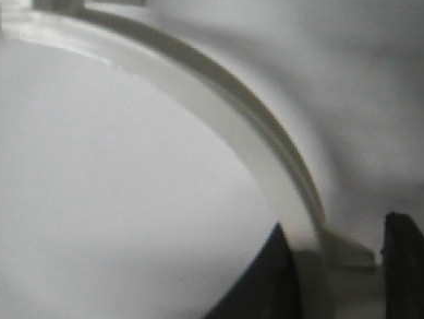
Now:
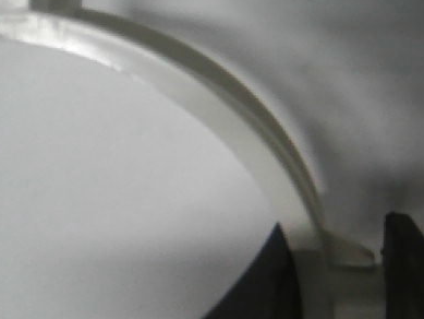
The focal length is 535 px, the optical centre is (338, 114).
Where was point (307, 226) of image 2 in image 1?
moved
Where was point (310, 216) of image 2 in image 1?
moved
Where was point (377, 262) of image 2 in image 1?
on the gripper
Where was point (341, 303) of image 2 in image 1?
moved
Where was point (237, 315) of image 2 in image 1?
on the gripper
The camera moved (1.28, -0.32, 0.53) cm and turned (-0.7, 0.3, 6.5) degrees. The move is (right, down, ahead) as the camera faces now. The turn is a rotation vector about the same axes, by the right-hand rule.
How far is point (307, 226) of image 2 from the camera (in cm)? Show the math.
Match in image 1: it moved, so can't triangulate
Depth by eye ≈ 9.9 cm
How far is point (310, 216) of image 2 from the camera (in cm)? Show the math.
Match in image 1: it moved, so can't triangulate
Depth by eye ≈ 10.0 cm
